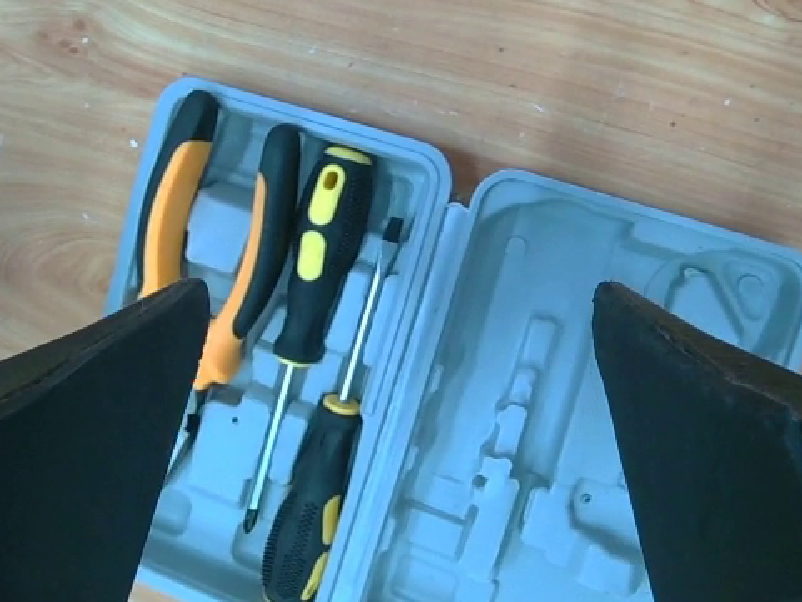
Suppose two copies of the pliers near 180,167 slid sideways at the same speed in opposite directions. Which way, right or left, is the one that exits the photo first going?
left
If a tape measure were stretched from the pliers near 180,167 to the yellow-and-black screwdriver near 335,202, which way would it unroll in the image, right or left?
right
